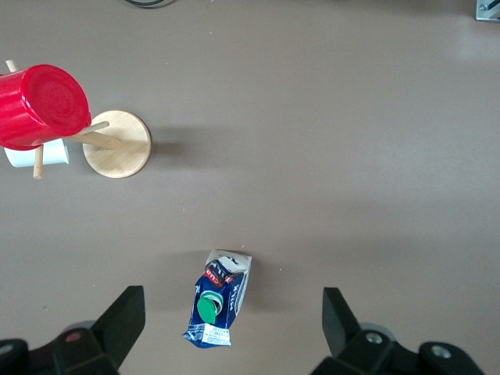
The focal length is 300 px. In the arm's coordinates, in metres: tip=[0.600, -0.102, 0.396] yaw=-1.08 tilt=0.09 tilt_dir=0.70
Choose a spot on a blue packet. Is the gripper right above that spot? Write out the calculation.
Blue packet: at (221, 287)
Going straight down, the gripper lands at: (251, 224)
Error right in the picture: about -0.036 m
Error up in the picture: about -0.063 m
Picture right, in the arm's axes = (cos(yaw), sin(yaw)) = (cos(-1.08), sin(-1.08)) = (0.471, -0.882)
Picture up, in the arm's axes = (-sin(yaw), cos(yaw)) = (0.882, 0.471)
Move = error right * picture right + error up * picture up = -0.036 * (0.471, -0.882) + (-0.063) * (0.882, 0.471) = (-0.073, 0.002) m
Target = tip + move = (0.600, -0.102) + (-0.073, 0.002) = (0.527, -0.100) m
Distance to move = sqrt((-0.073)^2 + 0.002^2) = 0.073 m
Lined up (within 0.02 m)? 0.073 >= 0.02, so no
